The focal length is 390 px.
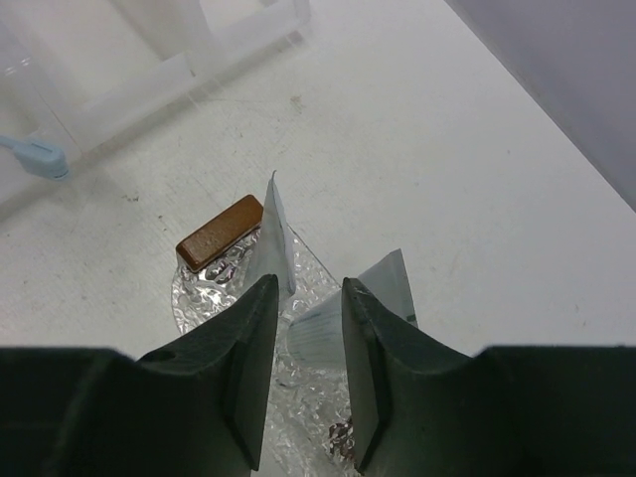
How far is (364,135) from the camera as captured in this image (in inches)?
15.20

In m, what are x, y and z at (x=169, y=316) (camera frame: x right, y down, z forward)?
(-0.110, 0.059, 0.292)

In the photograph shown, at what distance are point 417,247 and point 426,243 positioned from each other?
0.036ft

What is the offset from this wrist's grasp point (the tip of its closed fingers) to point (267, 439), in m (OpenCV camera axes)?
(-0.033, 0.131, 0.138)

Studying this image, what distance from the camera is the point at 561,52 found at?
17.95 inches

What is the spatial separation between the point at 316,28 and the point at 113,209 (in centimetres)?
27.3

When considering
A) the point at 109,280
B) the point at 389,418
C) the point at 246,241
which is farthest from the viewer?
the point at 109,280

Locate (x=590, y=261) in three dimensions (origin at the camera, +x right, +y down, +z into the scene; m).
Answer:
(0.301, 0.027, 0.424)

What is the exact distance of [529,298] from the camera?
0.39m

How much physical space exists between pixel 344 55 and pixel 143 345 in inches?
13.16

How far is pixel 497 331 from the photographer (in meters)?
0.37

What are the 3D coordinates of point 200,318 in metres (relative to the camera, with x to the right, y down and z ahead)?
(-0.088, 0.062, 0.297)

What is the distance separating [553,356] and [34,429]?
0.139 feet

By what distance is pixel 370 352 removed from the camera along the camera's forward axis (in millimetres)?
86

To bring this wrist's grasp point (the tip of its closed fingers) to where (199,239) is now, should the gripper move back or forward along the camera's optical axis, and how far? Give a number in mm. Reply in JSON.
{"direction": "forward", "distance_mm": 81}

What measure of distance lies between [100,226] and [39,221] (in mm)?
41

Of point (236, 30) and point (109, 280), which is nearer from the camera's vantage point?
point (109, 280)

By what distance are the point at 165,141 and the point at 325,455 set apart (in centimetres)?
28.1

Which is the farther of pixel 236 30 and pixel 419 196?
pixel 419 196

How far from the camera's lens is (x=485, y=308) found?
371 millimetres

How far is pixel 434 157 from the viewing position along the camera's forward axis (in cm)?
40.4

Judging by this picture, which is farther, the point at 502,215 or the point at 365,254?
the point at 502,215

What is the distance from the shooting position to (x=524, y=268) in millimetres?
397

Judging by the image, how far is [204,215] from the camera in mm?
320

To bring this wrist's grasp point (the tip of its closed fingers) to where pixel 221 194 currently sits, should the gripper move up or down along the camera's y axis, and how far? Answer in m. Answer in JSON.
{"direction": "up", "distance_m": 0.055}

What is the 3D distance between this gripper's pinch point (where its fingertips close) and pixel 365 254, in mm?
207

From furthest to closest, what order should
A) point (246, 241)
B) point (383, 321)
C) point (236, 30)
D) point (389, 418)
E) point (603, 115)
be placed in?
point (603, 115)
point (236, 30)
point (246, 241)
point (383, 321)
point (389, 418)
